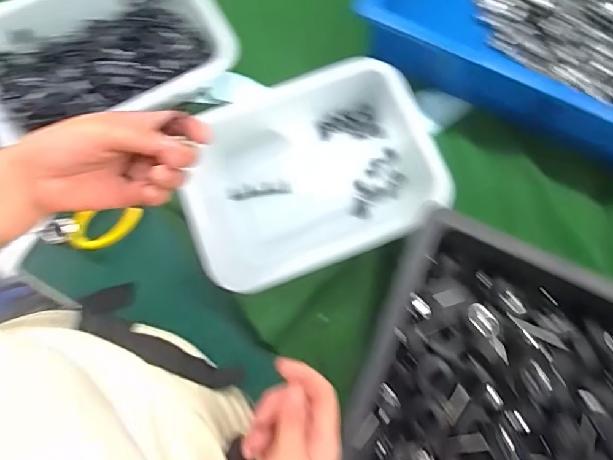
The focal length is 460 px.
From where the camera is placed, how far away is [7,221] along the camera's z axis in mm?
317

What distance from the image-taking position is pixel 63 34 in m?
0.539

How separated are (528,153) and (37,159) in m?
0.491

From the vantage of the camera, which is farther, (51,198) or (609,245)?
(609,245)

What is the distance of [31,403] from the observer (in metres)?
0.248

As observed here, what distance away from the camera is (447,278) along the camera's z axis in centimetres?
48.7

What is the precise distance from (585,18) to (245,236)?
1.596ft

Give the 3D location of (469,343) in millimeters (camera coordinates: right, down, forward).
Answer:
(165, 111, 465)

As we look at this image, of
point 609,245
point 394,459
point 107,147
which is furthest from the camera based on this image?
point 609,245

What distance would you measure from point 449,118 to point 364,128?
0.354 feet

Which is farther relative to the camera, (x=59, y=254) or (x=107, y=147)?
(x=59, y=254)

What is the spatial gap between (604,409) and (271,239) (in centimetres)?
36.5

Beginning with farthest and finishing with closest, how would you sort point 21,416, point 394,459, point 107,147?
point 394,459 → point 107,147 → point 21,416

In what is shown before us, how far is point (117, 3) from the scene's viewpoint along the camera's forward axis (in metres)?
0.541

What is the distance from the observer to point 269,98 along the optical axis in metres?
0.483

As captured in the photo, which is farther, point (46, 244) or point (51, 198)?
point (46, 244)

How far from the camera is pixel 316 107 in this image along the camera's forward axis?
1.691 feet

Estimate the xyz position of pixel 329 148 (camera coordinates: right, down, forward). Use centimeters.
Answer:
(2.8, -9.5, 52.1)

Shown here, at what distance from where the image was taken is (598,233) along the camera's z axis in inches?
20.10

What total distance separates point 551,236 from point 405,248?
0.709 ft

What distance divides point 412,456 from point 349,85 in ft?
1.227

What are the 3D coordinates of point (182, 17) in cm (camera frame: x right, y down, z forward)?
(-15.2, -26.5, 55.4)

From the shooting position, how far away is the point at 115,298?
18.35 inches
